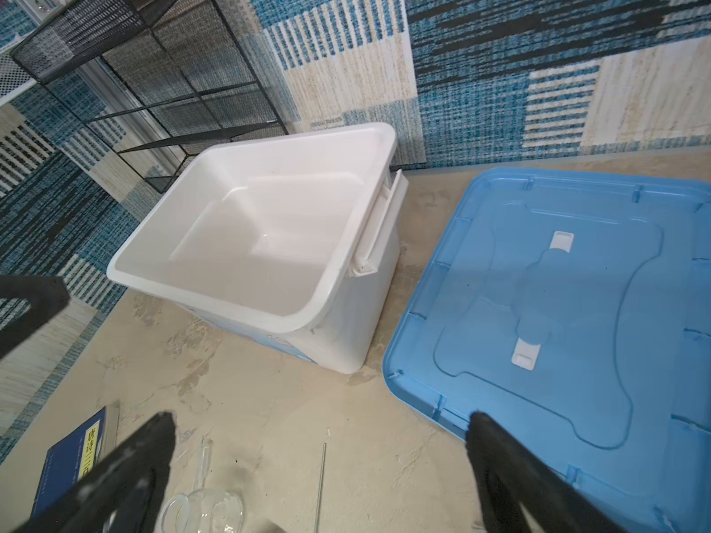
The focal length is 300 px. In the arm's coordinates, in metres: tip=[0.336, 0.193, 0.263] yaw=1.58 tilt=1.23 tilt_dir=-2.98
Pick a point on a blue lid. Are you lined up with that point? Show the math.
Blue lid: pixel (567, 326)
Spot straight below the gripper: (425, 509)
Gap right in the image ≈ 0.167 m
Gap up in the image ≈ 0.127 m
Image right, in the arm's axes = (cos(yaw), sin(yaw)) = (cos(1.58), sin(1.58)) = (-0.009, 1.000)
Image up, in the arm's axes = (-sin(yaw), cos(yaw)) = (-1.000, -0.009)
Move = gap right × image right + gap up × image up = 0.167 × (-0.009, 1.000) + 0.127 × (-1.000, -0.009) = (-0.129, 0.166) m
New position = tip + move = (0.336, 0.193) + (-0.129, 0.166) = (0.207, 0.359) m
Distance to move = √((-0.129)² + 0.166²) = 0.210 m
Lined up (within 0.02 m)? 0.210 ≥ 0.02, so no
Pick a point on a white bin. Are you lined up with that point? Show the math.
White bin: pixel (265, 243)
Spot straight below the gripper: (425, 509)
Gap right in the image ≈ -0.188 m
Gap up in the image ≈ 0.350 m
Image right, in the arm's axes = (cos(yaw), sin(yaw)) = (cos(1.58), sin(1.58)) = (-0.009, 1.000)
Image up, in the arm's axes = (-sin(yaw), cos(yaw)) = (-1.000, -0.009)
Move = gap right × image right + gap up × image up = -0.188 × (-0.009, 1.000) + 0.350 × (-1.000, -0.009) = (-0.348, -0.191) m
New position = tip + move = (0.336, 0.193) + (-0.348, -0.191) = (-0.012, 0.002) m
Distance to move = √((-0.348)² + (-0.191)²) = 0.397 m
Lined up (within 0.02 m)? 0.397 ≥ 0.02, so no
